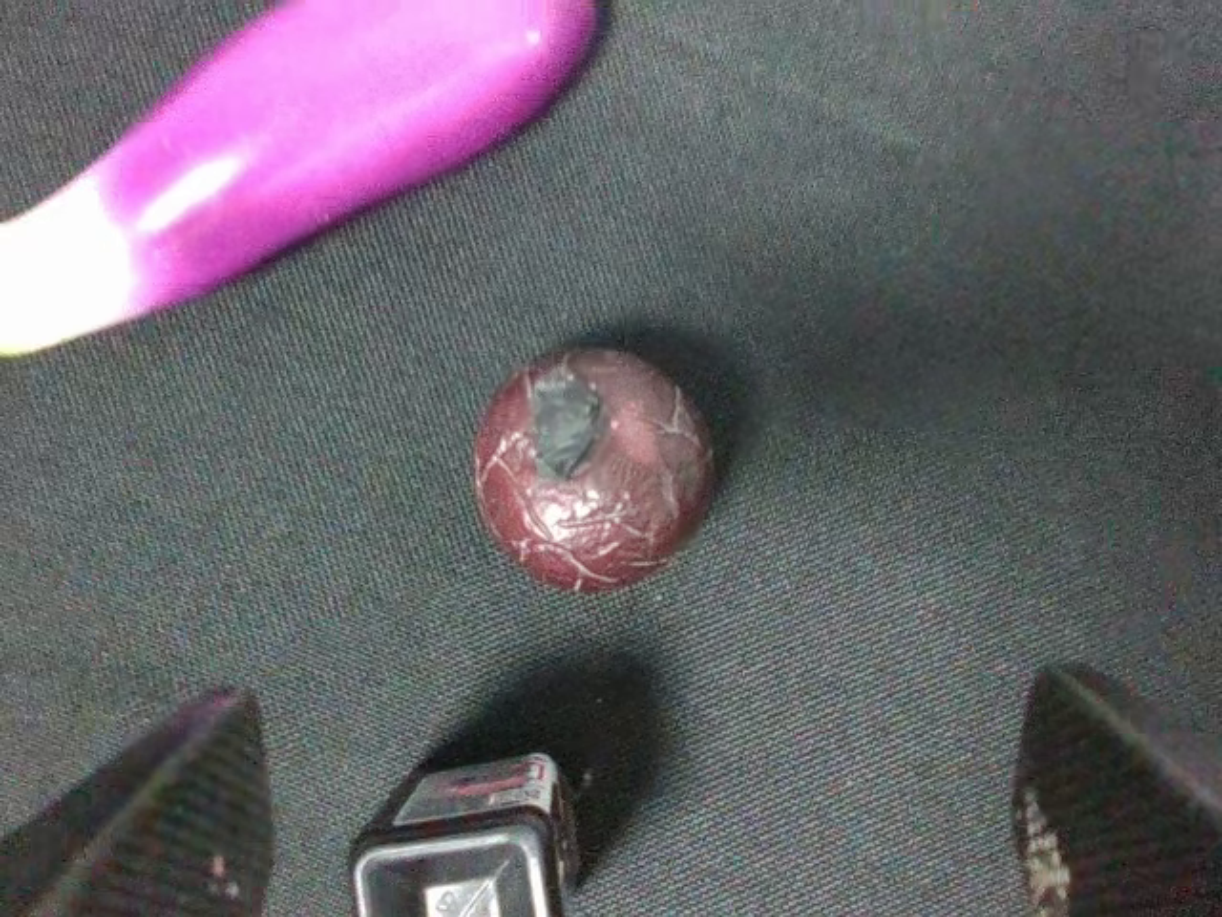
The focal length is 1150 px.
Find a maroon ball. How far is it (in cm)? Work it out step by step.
Location: (592, 444)
Opposite edges: (506, 383), (673, 551)
Span in the image = sqrt((673 - 506)^2 + (551 - 383)^2) = 237 px
Physical span: about 5.4 cm
Distance from the camera = focal length * physical span / span in the image = 1150 * 5.4 / 237 = 26.2 cm
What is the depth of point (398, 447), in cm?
30.5
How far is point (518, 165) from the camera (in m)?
0.310
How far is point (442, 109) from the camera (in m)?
0.283
